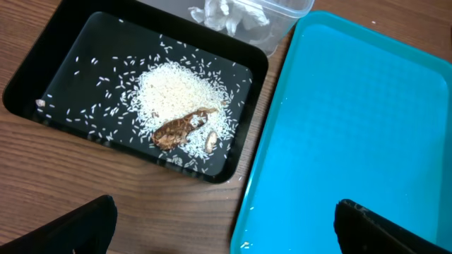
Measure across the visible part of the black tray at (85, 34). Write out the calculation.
Actual size ≈ 26.8 cm
Edge pixels: (35, 43), (250, 119)
Size in pixels = √((250 - 35)² + (119 - 43)²) = 228 px
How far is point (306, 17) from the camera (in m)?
0.362
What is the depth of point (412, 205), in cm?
33.0
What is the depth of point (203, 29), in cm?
29.9
